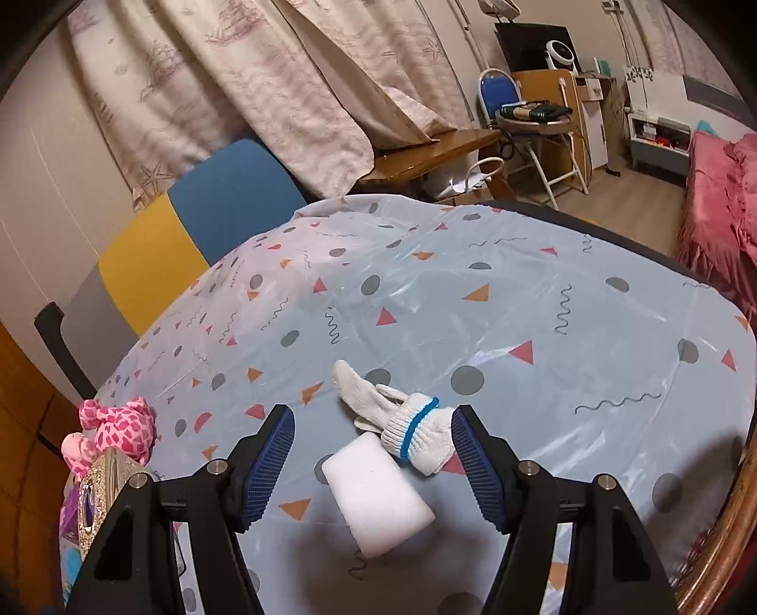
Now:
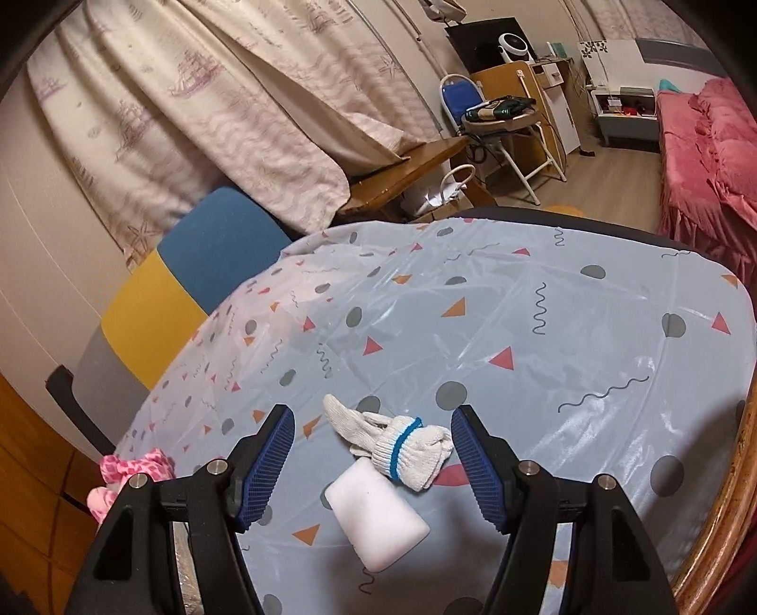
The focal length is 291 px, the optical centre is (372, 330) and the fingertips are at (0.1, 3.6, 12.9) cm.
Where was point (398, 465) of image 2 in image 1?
[410, 445]
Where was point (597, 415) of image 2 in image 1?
[611, 422]
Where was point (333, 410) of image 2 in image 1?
[344, 377]
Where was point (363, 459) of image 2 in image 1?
[369, 434]
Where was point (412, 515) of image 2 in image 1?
[417, 501]
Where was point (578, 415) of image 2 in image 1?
[593, 419]
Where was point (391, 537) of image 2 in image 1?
[393, 522]
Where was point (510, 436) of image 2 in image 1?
[516, 433]
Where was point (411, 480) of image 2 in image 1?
[422, 462]
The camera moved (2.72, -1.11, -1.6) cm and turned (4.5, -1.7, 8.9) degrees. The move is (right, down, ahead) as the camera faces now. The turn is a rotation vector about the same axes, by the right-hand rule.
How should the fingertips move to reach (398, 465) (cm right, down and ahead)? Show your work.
Same point in image 1: (410, 445)
Lens distortion: small
Without the rotation = (410, 445) rotated by (-4.5, 1.7, -8.9) degrees = (440, 465)
Disparity in x = 440 − 398 = 42 px
Pixels from centre = 440 − 372 = 68 px
Depth = (focal length × move right − pixels from centre × move ahead) ÷ disparity = (291 × 2.72 − 68 × (-1.6)) ÷ 42 = (791.52 − (-108.8)) ÷ 42 = 900.32 ÷ 42 = 21.4 cm
Right of the camera ≈ 2.1 cm
Down from the camera ≈ 10.8 cm
From the fingertips = (right, down, depth) − fingertips = (2.1, 10.8, 21.4) − (0.1, 3.6, 12.9) = (2.0, 7.2, 8.5) cm
If I closed now, would that point be between the fingertips? no
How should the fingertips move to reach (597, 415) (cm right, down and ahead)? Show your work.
Same point in image 1: (611, 422)
Lens distortion: too large to triangulate
Estimated depth ≈ 16.6 cm
Right of the camera ≈ 17.3 cm
Down from the camera ≈ 6.5 cm
From the fingertips = (right, down, depth) − fingertips = (17.3, 6.5, 16.6) − (0.1, 3.6, 12.9) = (17.2, 2.9, 3.7) cm
If I closed now, would that point be between the fingertips? no
